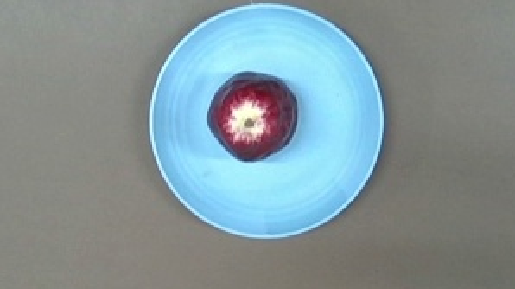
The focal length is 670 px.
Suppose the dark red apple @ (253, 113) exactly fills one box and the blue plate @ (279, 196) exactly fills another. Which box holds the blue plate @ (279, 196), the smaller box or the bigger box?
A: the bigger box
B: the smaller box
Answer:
A
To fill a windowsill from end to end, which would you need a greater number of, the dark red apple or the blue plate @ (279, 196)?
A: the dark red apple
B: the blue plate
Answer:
A
